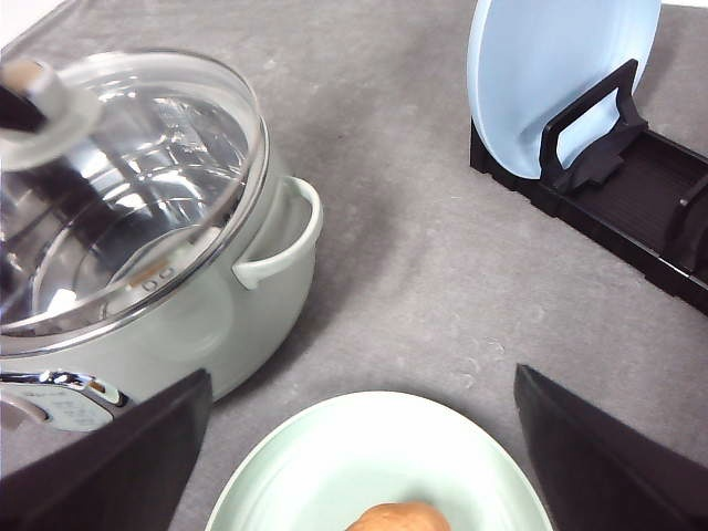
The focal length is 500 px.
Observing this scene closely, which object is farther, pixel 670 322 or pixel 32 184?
pixel 32 184

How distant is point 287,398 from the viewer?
1.178ft

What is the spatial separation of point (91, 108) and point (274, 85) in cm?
30.8

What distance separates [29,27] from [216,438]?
2.423 ft

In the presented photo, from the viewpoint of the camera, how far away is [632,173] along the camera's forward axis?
1.371 ft

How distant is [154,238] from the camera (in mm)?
431

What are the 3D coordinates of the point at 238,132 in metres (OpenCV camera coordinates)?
(-0.087, -0.091, 0.346)

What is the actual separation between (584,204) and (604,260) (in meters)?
0.051

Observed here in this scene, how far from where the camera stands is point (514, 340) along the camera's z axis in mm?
358

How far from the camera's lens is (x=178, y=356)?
288 millimetres

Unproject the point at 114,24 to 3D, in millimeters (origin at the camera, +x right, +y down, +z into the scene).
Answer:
(-354, -340, 714)

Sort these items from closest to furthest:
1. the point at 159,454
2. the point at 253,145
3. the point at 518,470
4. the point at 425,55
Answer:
the point at 159,454 < the point at 518,470 < the point at 253,145 < the point at 425,55

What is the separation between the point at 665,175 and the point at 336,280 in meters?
0.283

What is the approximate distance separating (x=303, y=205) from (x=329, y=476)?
0.175 m

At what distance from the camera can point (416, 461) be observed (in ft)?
1.042

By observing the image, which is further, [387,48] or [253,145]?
[387,48]

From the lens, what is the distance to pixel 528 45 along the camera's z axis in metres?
0.371

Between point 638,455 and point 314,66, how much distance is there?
1.883ft

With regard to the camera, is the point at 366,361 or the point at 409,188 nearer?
the point at 366,361

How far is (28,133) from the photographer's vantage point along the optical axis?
10.43 inches

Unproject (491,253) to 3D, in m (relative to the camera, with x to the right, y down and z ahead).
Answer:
(0.103, -0.008, 0.402)

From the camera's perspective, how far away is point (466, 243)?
0.411m

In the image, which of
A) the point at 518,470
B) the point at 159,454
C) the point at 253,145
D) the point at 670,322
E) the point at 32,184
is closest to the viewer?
the point at 159,454
